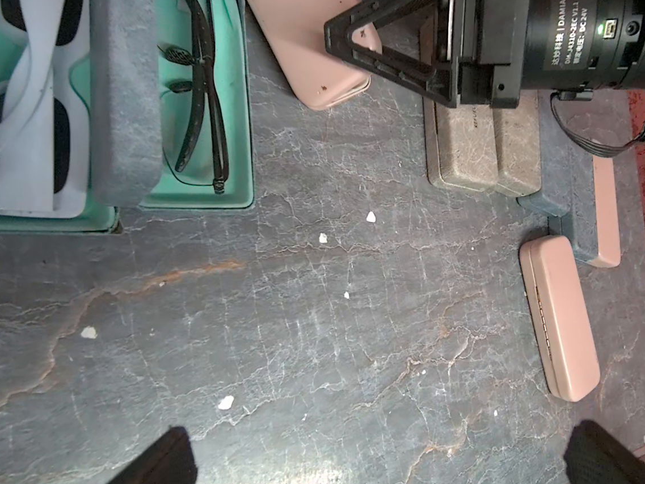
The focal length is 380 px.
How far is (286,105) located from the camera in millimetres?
286

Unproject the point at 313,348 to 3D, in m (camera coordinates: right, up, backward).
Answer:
(-0.004, -0.068, -0.271)

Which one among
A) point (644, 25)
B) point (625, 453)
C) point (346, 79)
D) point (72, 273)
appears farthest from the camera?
point (346, 79)

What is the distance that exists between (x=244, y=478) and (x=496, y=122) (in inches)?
14.07

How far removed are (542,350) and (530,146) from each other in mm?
211

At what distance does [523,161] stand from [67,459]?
410mm

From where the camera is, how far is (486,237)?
37.9 centimetres

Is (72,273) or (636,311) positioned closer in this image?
(72,273)

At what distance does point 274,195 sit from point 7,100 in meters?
0.136

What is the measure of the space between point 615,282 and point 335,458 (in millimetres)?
500

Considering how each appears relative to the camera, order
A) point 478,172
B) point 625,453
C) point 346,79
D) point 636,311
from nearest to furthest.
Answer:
point 625,453 → point 346,79 → point 478,172 → point 636,311

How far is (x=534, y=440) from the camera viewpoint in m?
0.374

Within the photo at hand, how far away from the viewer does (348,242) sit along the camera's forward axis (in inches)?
11.67

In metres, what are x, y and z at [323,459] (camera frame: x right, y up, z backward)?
(0.003, -0.136, -0.265)

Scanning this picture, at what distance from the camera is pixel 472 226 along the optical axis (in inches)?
14.56

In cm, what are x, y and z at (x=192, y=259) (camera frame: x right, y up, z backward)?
(-7.4, -0.9, -24.3)

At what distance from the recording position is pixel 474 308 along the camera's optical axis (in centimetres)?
35.5

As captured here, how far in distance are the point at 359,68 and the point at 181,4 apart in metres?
0.118

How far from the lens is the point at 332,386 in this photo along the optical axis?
10.80 inches

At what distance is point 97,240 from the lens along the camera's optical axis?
22.2 cm

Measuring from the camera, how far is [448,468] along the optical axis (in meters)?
0.315

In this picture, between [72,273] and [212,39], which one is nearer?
[72,273]

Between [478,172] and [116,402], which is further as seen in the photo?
[478,172]
